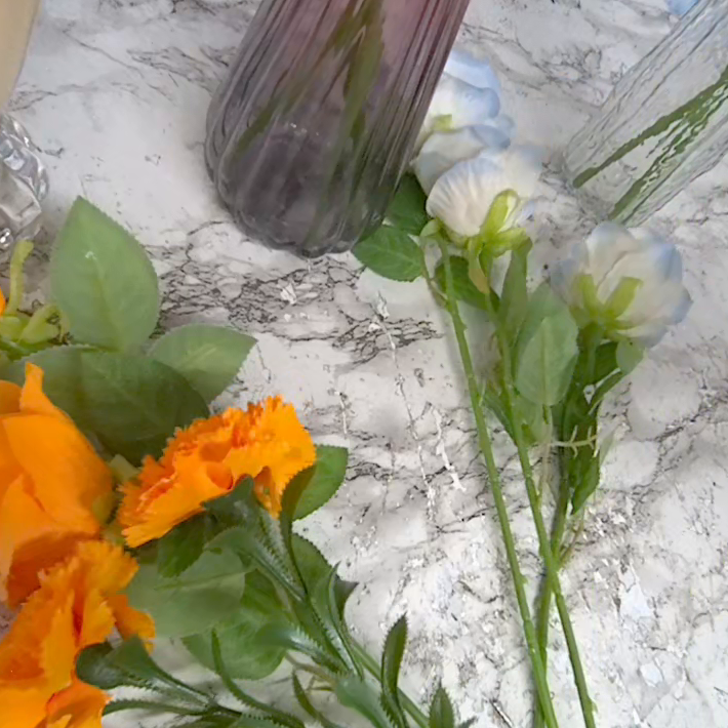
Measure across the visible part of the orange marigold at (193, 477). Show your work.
Actual span ≈ 6.8 cm
Endpoints: (122, 498), (312, 443)
Span in the image = √((312 − 122)² + (498 − 443)²) = 198 px
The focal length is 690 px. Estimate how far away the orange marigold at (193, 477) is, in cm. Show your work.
Depth = focal length × actual span / span in the image = 690 × 6.8 / 198 = 23.7 cm
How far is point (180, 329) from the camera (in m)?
0.282
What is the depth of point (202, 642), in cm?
26.8
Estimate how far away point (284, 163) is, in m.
0.321
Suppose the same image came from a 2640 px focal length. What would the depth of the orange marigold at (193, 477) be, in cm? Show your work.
Depth = focal length × actual span / span in the image = 2640 × 6.8 / 198 = 90.7 cm
